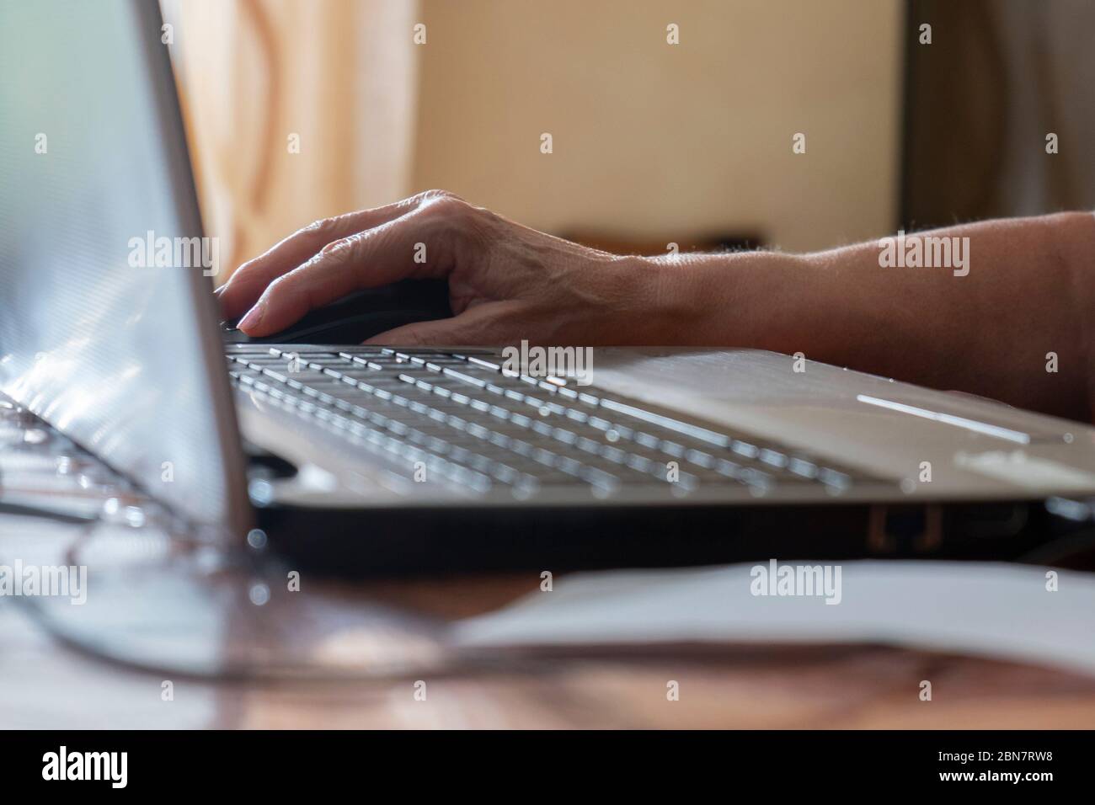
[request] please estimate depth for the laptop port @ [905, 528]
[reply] 313 millimetres
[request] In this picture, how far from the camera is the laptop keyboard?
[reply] 353 millimetres
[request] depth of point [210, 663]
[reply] 293 millimetres
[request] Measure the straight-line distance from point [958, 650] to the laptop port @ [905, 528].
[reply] 25 millimetres
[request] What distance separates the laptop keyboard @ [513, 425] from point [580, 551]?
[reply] 54 millimetres
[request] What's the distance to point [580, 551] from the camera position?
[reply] 306 millimetres
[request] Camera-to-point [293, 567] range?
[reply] 308 millimetres
